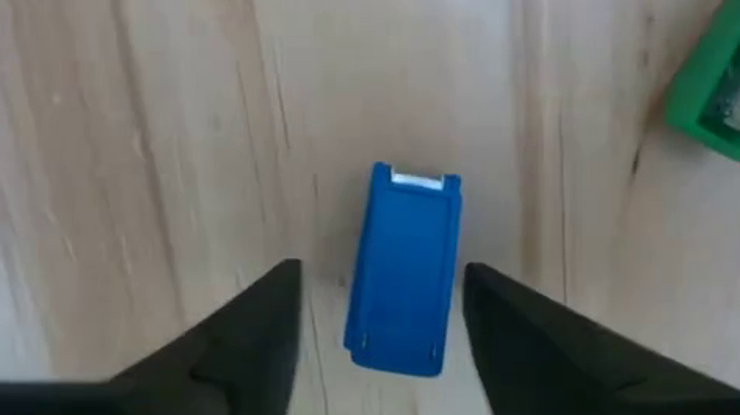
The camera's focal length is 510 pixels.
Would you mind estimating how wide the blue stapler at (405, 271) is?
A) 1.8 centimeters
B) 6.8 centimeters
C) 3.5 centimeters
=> A
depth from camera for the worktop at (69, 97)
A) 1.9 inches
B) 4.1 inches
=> B
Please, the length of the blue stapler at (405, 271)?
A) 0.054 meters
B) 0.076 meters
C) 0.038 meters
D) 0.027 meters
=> C
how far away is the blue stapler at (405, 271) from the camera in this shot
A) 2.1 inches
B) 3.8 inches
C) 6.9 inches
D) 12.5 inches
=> B
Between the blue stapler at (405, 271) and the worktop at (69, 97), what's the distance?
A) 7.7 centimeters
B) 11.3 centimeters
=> A
